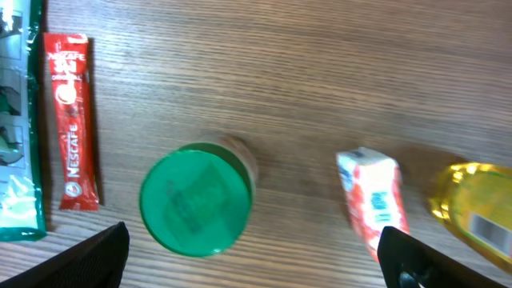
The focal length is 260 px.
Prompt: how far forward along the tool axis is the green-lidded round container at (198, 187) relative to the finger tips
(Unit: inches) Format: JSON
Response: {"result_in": 1.9}

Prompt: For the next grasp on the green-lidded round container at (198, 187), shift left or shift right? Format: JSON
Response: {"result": "left"}

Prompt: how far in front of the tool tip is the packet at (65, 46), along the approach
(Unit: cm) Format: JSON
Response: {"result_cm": 15.6}

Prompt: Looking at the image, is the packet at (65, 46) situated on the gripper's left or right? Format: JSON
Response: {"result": "left"}

